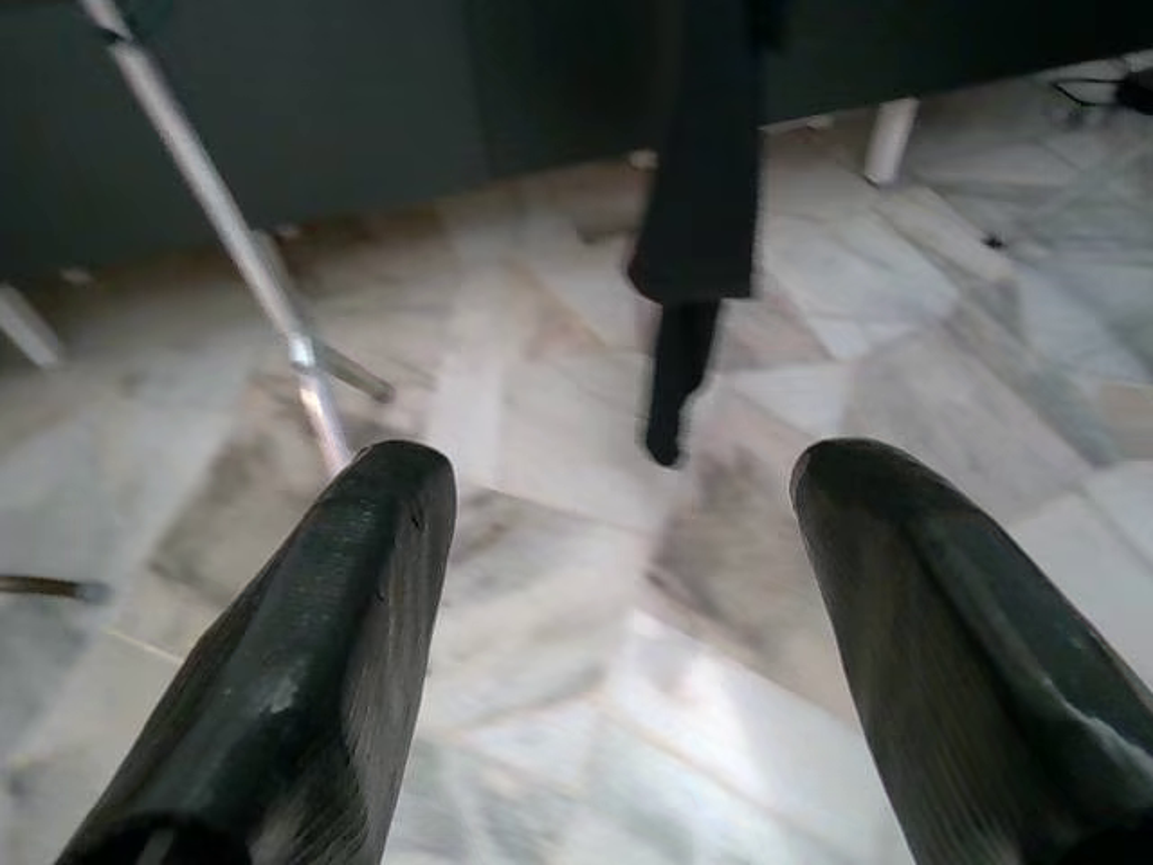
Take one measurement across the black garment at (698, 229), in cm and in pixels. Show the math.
True size ≈ 9.0 cm
Edge pixels: (644, 225), (754, 235)
Apparent size = √((754 − 644)² + (235 − 225)²) = 110 px
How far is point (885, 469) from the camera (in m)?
0.085
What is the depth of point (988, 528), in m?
0.071
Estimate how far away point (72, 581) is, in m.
0.884
